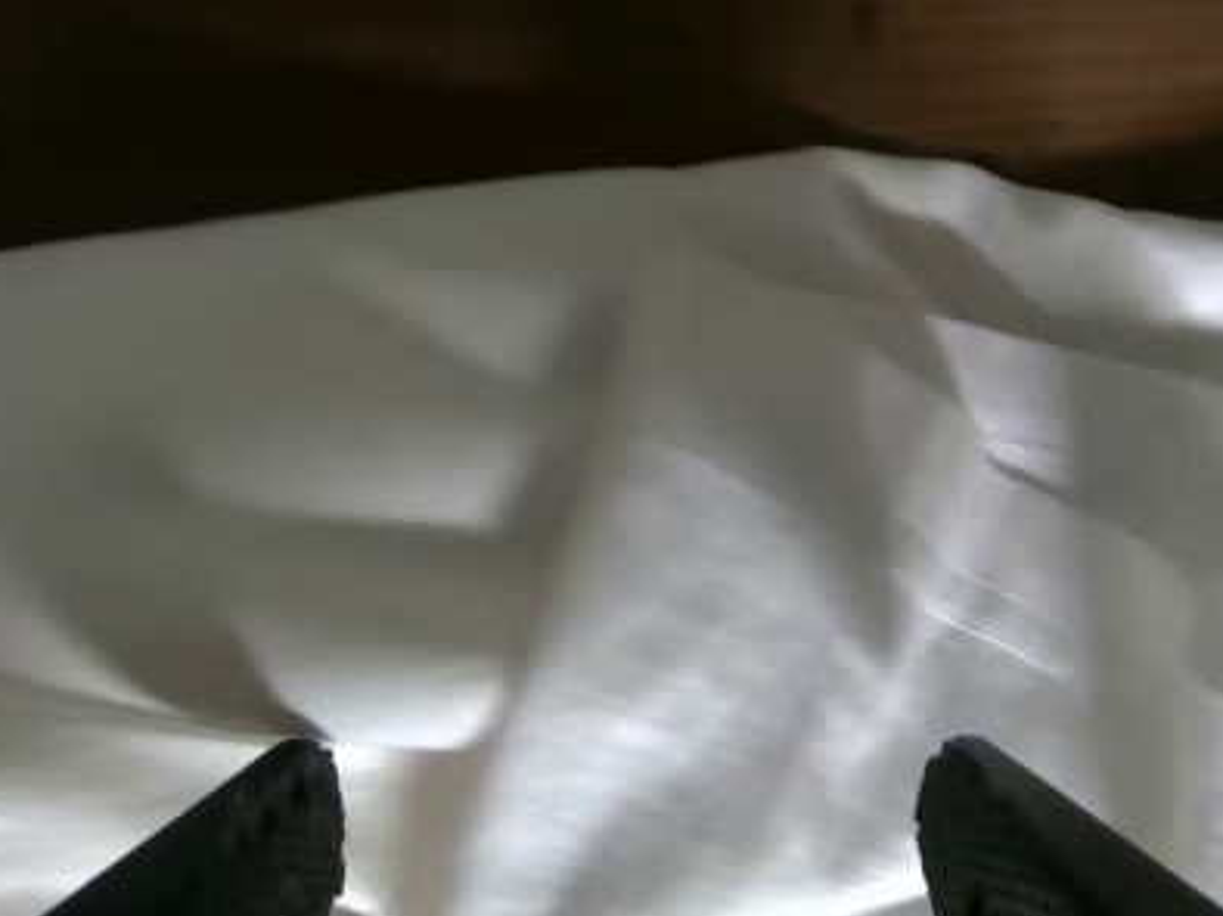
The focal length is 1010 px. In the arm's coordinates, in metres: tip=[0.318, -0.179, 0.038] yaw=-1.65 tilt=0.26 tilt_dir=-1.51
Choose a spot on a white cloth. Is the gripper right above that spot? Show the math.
White cloth: pixel (616, 482)
Going straight down, the gripper lands at: (566, 620)
Offset right in the picture ≈ 0.007 m
Offset up in the picture ≈ 0.016 m
Picture right, in the arm's axes = (cos(yaw), sin(yaw)) = (cos(-1.65), sin(-1.65)) = (-0.079, -0.997)
Picture up, in the arm's axes = (-sin(yaw), cos(yaw)) = (0.997, -0.079)
Move = offset right × picture right + offset up × picture up = 0.007 × (-0.079, -0.997) + 0.016 × (0.997, -0.079) = (0.015, -0.008) m
Goal = tip + move = (0.318, -0.179) + (0.015, -0.008) = (0.333, -0.187) m
Distance to move = √(0.015² + (-0.008)²) = 0.017 m
Lined up (within 0.02 m)? 0.017 < 0.02, so yes
